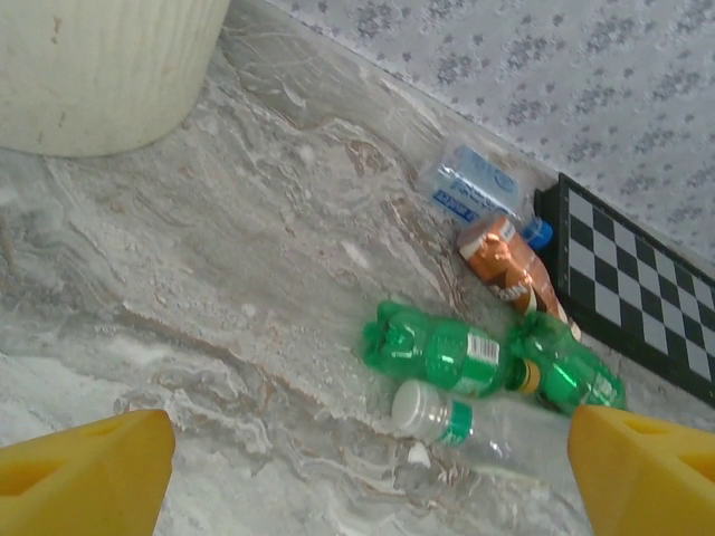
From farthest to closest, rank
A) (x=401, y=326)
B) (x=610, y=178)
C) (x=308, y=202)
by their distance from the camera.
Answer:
(x=610, y=178), (x=308, y=202), (x=401, y=326)

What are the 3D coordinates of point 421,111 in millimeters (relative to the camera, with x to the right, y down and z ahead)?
(72, -194, 538)

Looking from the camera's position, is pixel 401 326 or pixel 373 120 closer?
pixel 401 326

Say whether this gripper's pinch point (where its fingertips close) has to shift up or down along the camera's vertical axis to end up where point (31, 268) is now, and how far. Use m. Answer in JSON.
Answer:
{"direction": "up", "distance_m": 0.035}

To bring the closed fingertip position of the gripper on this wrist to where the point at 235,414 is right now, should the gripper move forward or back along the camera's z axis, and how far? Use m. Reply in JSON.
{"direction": "forward", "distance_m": 0.209}

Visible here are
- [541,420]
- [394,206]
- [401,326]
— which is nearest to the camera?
[401,326]

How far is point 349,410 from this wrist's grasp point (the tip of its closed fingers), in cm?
26.0

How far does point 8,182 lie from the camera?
294 mm

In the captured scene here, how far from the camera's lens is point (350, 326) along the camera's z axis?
0.372 meters

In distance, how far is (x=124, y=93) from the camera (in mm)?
280

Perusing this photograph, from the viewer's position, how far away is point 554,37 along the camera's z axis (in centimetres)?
49.7

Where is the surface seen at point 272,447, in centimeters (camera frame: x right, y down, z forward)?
(-6.3, 12.5, 30.5)

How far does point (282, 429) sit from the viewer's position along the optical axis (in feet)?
1.025

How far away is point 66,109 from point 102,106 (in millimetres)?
20

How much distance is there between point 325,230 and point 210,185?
0.105 m

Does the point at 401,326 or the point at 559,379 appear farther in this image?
the point at 559,379

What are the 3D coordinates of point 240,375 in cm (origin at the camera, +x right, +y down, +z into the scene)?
(-8.8, 7.7, 31.4)

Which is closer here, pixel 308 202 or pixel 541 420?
pixel 541 420

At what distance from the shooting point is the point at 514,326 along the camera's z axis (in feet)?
1.481

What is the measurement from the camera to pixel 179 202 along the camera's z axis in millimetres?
345

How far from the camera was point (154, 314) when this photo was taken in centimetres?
30.3

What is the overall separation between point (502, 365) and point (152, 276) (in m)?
0.277

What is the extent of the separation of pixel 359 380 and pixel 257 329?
0.300ft

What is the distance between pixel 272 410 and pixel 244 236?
0.140m

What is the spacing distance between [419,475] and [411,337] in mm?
113

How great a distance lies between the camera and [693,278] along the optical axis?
610mm

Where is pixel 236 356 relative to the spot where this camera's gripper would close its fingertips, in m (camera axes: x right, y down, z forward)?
(-0.093, 0.029, 0.225)
